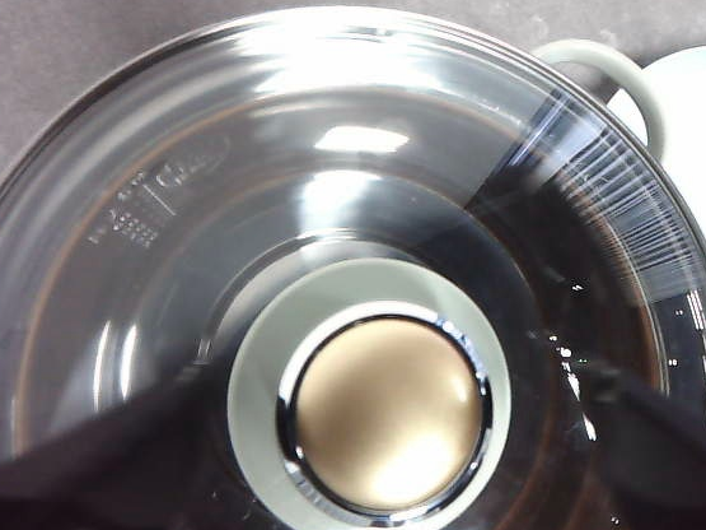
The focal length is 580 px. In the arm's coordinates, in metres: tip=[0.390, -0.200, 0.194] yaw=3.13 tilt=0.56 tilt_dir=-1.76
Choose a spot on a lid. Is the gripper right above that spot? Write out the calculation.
Lid: at (218, 237)
Going straight down, the gripper lands at: (395, 374)
Offset right in the image ≈ -0.049 m
Offset up in the image ≈ 0.040 m
Image right, in the arm's axes = (cos(yaw), sin(yaw)) = (cos(3.13), sin(3.13)) = (-1.000, 0.012)
Image up, in the arm's axes = (-sin(yaw), cos(yaw)) = (-0.012, -1.000)
Move = offset right · image right + offset up · image up = -0.049 · (-1.000, 0.012) + 0.040 · (-0.012, -1.000) = (0.049, -0.041) m
New position = tip + move = (0.390, -0.200) + (0.049, -0.041) = (0.439, -0.241) m
Distance to move = √(0.049² + (-0.041)²) = 0.064 m
Lined up (within 0.02 m)? 0.064 ≥ 0.02, so no
